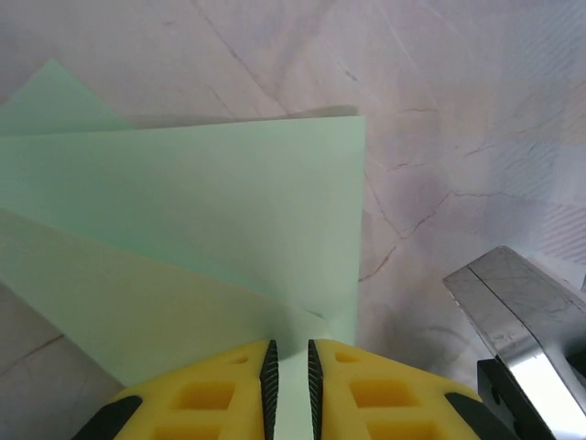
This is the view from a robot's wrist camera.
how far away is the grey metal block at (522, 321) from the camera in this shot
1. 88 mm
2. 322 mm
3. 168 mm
1. 88 mm
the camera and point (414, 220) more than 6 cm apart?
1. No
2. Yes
2. Yes
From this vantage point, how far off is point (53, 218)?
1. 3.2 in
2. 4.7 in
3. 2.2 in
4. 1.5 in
3. 2.2 in
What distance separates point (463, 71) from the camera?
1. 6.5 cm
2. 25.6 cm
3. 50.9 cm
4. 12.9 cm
4. 12.9 cm
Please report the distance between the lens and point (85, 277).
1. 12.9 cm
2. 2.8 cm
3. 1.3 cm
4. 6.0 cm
4. 6.0 cm
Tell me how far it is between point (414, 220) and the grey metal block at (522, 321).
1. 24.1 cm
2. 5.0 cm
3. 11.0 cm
2. 5.0 cm
